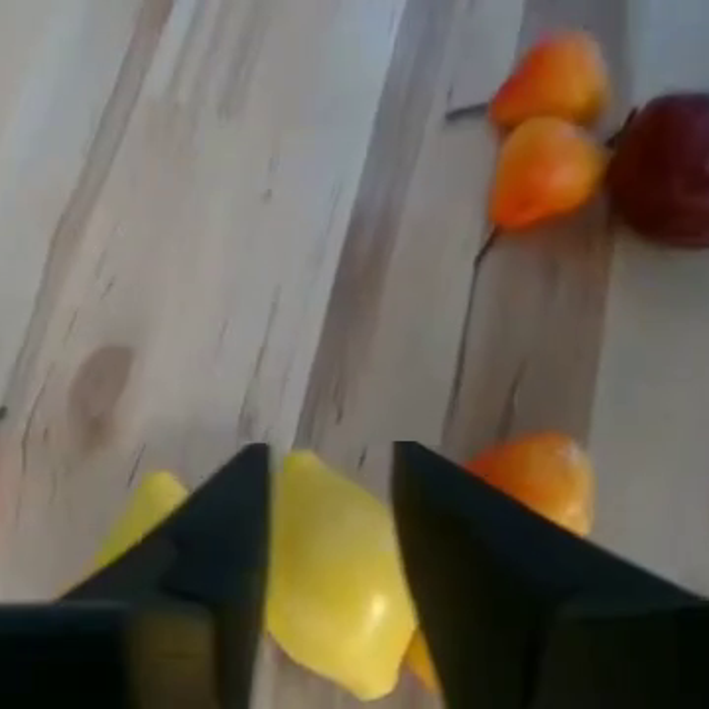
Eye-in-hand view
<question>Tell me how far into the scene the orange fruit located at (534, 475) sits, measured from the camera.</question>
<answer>17.2 centimetres</answer>
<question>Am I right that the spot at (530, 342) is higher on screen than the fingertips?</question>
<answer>Yes</answer>
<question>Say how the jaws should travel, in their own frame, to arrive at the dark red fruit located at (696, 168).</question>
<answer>Right by 10.7 centimetres, then up by 4.2 centimetres, then forward by 9.1 centimetres</answer>
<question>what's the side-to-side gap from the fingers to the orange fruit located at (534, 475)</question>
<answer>Right by 5.8 centimetres</answer>
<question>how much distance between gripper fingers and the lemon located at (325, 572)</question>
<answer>5.6 centimetres</answer>
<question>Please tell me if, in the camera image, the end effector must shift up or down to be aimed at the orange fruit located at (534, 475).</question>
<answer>Down</answer>
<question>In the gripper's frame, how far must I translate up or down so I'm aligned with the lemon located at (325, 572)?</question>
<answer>Down by 4.8 centimetres</answer>
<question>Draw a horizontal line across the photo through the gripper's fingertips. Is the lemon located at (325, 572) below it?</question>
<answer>Yes</answer>
